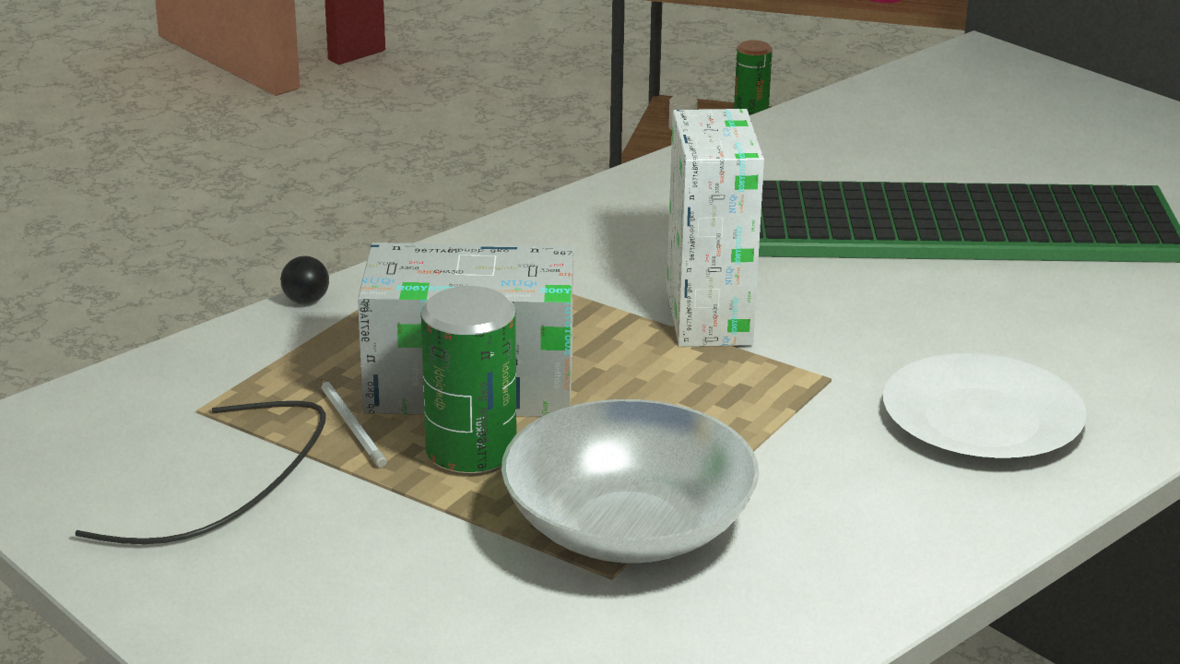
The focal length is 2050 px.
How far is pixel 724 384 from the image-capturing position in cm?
157.8

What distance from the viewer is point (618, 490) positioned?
144.2 centimetres

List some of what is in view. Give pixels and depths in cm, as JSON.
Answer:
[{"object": "bowl", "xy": [630, 478], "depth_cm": 145.1}, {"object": "can", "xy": [468, 378], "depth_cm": 142.0}]

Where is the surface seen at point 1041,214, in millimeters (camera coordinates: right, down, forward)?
(400, -104, 1819)

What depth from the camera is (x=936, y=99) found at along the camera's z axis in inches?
81.90

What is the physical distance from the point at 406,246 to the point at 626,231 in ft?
1.007

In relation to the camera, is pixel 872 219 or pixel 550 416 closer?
pixel 550 416

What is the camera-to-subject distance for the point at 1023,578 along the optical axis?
4.510 ft

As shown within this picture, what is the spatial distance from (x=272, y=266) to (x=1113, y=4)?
5.419 feet

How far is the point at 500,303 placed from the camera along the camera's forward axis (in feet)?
4.698

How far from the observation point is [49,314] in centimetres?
320.4

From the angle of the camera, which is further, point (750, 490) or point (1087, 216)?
point (1087, 216)

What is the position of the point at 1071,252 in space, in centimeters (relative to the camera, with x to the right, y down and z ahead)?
(41.5, -6.9, 176.5)

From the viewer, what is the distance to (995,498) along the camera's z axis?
57.11 inches

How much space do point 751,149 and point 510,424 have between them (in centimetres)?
29.2

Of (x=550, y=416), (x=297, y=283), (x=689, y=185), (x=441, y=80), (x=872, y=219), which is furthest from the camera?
(x=441, y=80)

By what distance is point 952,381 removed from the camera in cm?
157.7

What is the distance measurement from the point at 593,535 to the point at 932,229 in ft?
1.961
